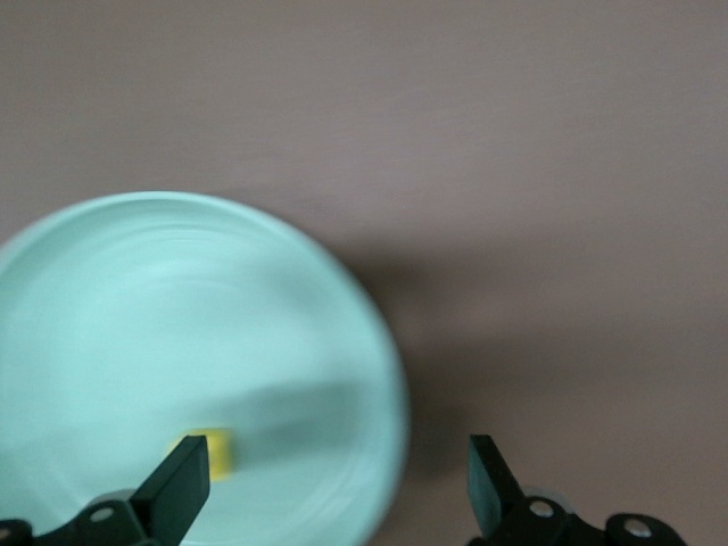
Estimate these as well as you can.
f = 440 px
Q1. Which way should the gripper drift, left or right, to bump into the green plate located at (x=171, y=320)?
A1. left

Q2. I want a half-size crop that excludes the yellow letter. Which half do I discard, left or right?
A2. left

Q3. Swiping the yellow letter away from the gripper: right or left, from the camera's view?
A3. left

